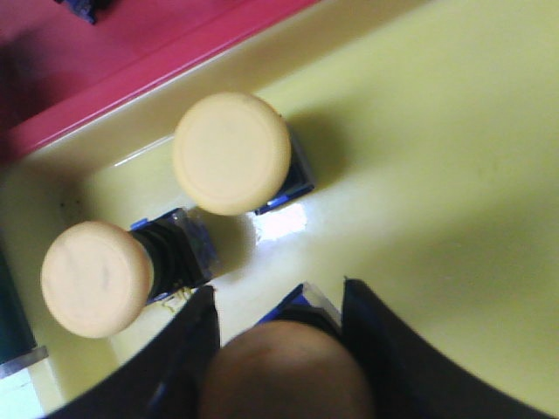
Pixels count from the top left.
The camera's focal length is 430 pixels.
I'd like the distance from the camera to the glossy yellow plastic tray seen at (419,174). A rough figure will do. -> 20 cm
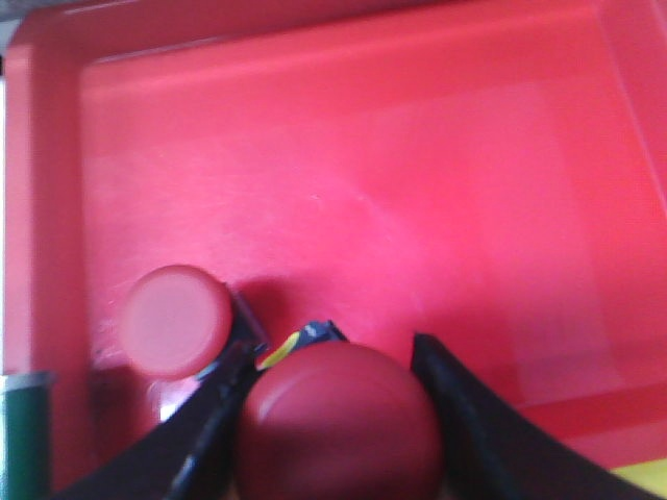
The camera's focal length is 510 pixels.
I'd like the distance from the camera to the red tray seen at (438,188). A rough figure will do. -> 26 cm
